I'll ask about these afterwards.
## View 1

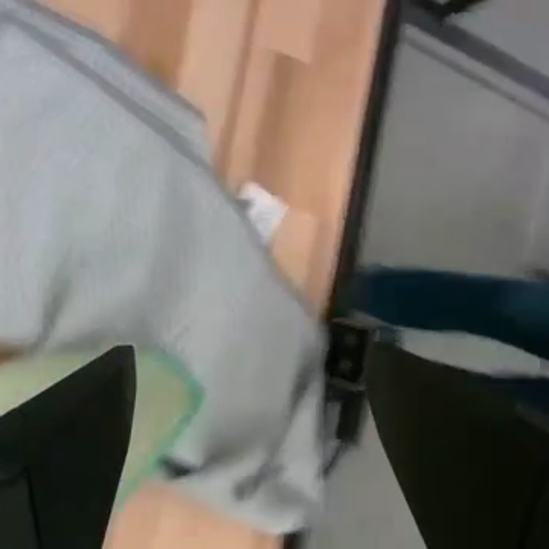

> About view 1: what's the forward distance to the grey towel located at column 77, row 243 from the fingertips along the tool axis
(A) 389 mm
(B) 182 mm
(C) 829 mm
B
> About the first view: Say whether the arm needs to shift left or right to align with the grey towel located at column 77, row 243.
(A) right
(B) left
B
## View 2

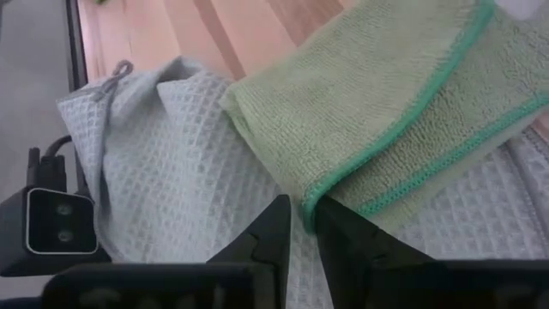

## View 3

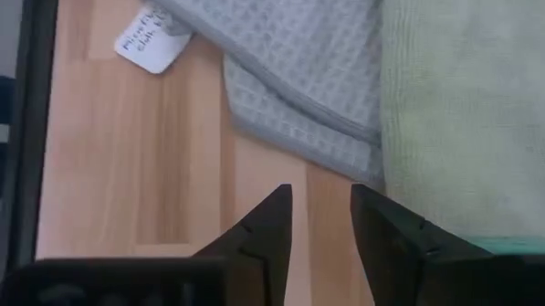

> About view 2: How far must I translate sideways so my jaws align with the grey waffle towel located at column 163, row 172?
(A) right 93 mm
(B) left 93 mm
B
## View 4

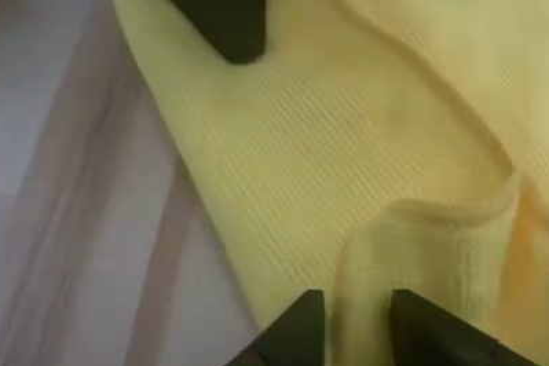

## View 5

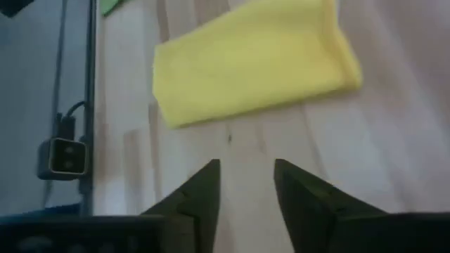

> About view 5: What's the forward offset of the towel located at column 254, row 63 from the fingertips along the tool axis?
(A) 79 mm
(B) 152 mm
B
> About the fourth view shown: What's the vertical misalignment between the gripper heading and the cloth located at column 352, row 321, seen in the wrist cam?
Down 8 mm.
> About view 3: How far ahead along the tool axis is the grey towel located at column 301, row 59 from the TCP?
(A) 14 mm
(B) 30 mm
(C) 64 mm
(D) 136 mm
C
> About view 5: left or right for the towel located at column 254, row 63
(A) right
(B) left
A
